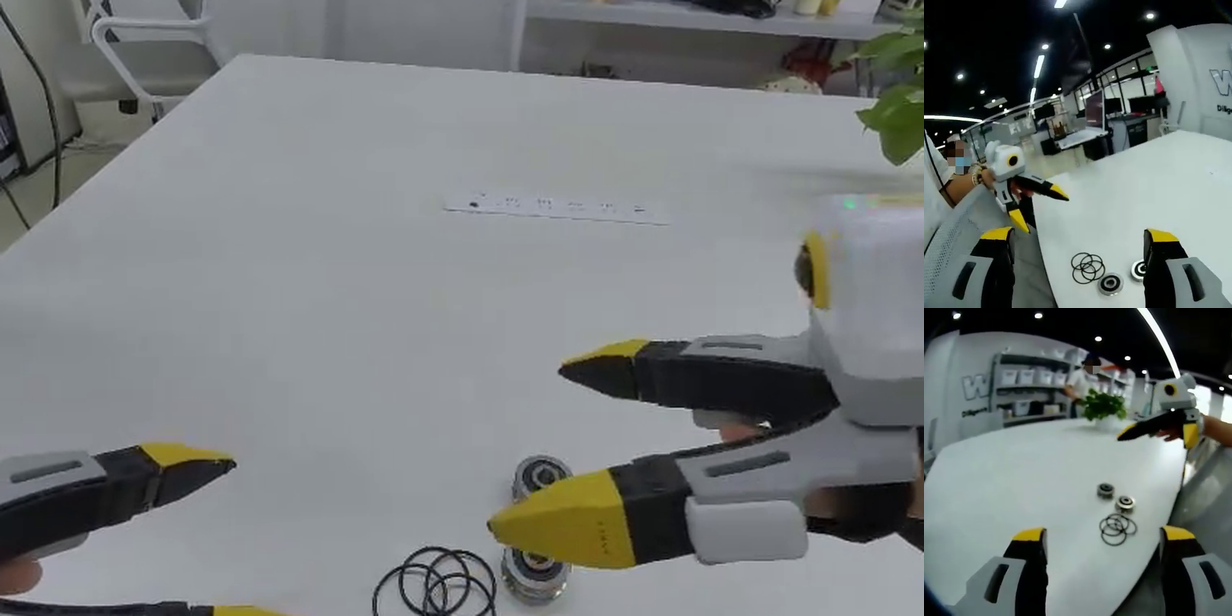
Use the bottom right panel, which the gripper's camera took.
<question>Compared with point [1097, 399], is the shelves located at [1059, 378] closer to the camera? Answer in JSON.</question>
<answer>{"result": false}</answer>
<question>Is the gap between the camera and the wheels located at [1106, 490] smaller than 40 cm? Answer in JSON.</question>
<answer>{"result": true}</answer>
<question>Which is closer: point [1064, 570], point [1158, 393]? Answer in JSON.</question>
<answer>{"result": "point [1064, 570]"}</answer>
<question>Give me the depth of point [984, 459]. Answer in centimetres. A rough figure will do. Answer in JSON.</question>
<answer>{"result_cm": 46}</answer>
